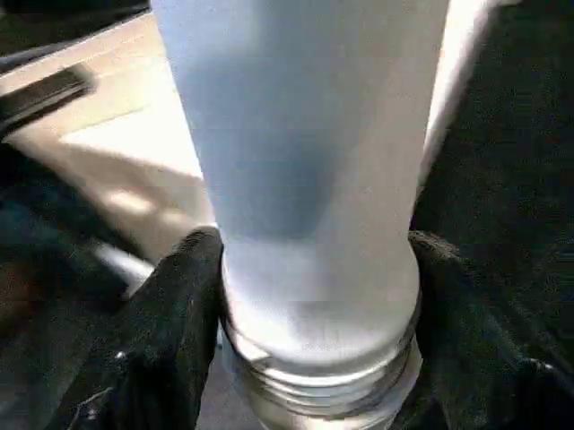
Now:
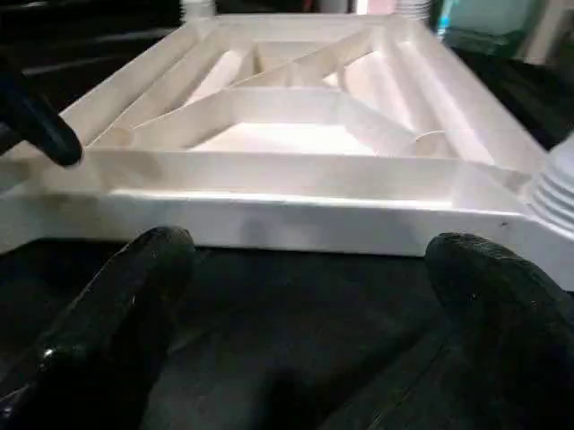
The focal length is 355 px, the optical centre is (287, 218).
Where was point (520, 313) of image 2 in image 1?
on the gripper
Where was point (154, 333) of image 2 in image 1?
on the gripper
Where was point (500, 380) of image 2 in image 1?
on the gripper
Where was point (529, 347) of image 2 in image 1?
on the gripper
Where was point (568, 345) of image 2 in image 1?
on the gripper
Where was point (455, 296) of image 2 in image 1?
on the gripper
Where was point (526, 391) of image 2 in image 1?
on the gripper
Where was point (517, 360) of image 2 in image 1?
on the gripper
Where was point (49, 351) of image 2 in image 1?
on the gripper
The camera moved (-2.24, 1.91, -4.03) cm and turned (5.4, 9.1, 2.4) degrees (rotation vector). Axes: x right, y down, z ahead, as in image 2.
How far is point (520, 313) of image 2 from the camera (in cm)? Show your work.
Match in image 1: it moves with the camera, so can't triangulate
Depth by eye ≈ 6.5 cm
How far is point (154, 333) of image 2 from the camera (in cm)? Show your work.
Match in image 1: it moves with the camera, so can't triangulate
Depth by eye ≈ 7.5 cm
